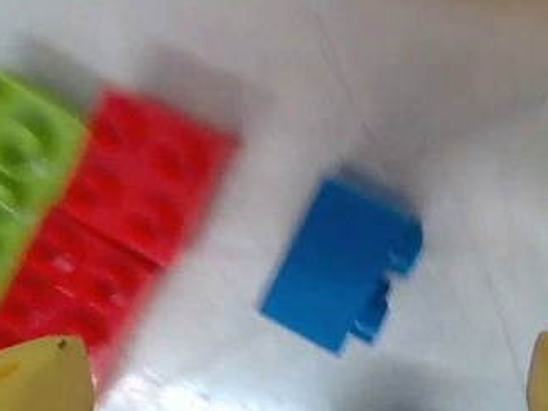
direction to move the lime green lego seen at (7, 169) to reach the blue brick seen at (359, 234), left or right: right
The blue brick seen at (359, 234) is the target; the vertical direction the lime green lego seen at (7, 169) needs to travel in the image is down.
